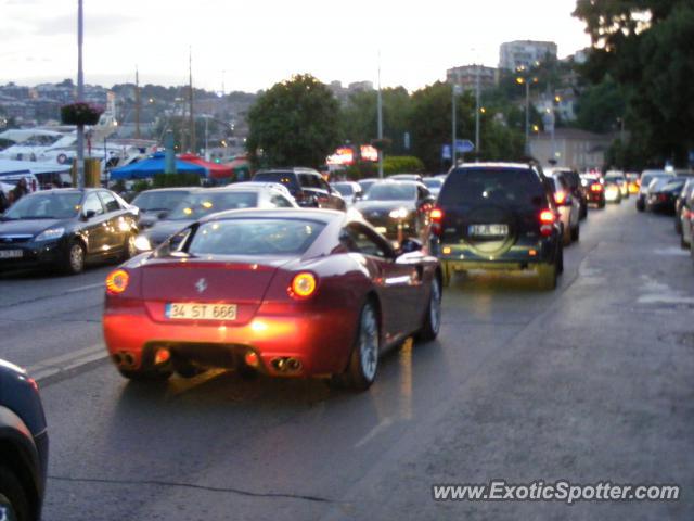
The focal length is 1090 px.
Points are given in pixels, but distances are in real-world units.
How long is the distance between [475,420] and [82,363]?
3.88 metres

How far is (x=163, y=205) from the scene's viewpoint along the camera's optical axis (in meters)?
23.9

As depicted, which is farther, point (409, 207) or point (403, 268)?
point (409, 207)

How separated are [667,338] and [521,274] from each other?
7396 mm

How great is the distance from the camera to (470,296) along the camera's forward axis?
15.1 metres

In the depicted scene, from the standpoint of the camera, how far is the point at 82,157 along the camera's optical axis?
3088cm

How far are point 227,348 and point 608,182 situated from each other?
5730cm

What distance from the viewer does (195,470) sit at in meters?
6.27

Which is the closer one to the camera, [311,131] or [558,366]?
[558,366]

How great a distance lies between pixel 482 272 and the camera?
18.6 meters

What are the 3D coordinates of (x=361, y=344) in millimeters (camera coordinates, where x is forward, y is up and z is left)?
(8250, -636, -111)

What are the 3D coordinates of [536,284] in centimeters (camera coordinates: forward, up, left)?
(1669, -37, -290)

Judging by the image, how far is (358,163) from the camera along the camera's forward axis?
7375cm

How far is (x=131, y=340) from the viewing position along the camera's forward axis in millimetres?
7871

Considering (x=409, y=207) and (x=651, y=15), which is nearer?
(x=409, y=207)

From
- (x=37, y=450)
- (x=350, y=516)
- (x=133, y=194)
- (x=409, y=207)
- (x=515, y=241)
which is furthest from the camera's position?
(x=133, y=194)

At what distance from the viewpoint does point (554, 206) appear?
1675 cm

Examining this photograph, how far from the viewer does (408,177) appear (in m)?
42.2

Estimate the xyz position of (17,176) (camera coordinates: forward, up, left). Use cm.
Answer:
(3725, 287, 1125)

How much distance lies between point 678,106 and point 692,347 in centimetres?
3850

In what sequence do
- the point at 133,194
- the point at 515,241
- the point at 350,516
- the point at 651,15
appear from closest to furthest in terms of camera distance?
the point at 350,516 → the point at 515,241 → the point at 133,194 → the point at 651,15

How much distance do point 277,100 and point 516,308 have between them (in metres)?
44.8

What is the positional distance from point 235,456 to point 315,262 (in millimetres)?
1896
